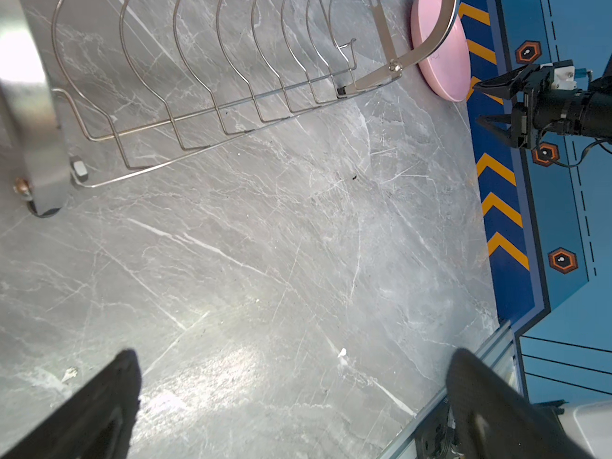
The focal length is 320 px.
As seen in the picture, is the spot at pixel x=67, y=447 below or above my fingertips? below
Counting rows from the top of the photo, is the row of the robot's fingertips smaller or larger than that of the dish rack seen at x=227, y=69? larger
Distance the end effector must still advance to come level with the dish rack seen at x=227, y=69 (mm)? 242mm
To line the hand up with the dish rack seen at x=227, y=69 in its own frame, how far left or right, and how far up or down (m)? left by 0.059m, then up by 0.048m
